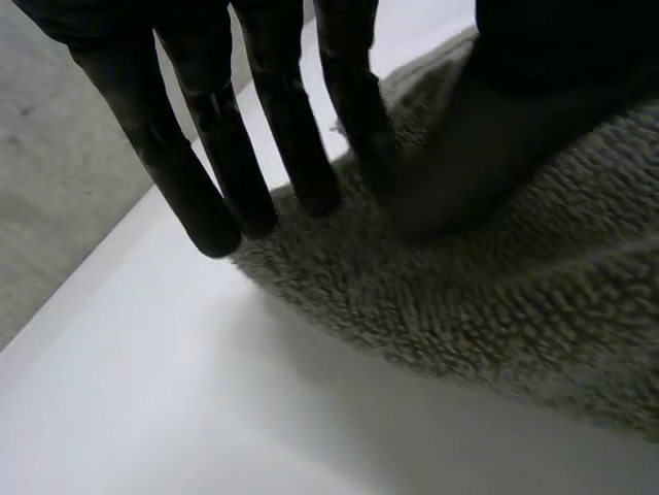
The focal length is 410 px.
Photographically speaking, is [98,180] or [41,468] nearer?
[41,468]

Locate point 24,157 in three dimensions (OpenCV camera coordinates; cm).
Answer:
(-37.6, -11.5, 49.2)

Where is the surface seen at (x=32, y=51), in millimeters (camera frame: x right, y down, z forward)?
(-372, -249, 500)

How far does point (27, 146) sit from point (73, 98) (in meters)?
0.089

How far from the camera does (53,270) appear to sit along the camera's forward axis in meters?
0.510

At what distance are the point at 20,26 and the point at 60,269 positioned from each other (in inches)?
11.87

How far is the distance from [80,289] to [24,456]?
20.5 centimetres

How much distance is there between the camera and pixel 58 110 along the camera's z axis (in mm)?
517

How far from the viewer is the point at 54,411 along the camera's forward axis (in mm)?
320

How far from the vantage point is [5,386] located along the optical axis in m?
0.395

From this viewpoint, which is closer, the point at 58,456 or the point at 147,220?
the point at 58,456

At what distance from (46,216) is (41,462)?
13.07 inches

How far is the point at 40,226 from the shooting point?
0.502m

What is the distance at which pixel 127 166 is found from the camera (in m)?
0.577

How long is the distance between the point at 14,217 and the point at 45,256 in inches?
2.24

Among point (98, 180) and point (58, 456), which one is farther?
point (98, 180)

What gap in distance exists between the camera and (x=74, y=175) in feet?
1.738

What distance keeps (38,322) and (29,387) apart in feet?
0.407

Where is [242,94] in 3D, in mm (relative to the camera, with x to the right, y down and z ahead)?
(-150, -267, 688)

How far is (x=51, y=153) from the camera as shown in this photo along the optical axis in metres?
0.512

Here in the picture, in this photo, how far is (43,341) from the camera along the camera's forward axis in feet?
1.376
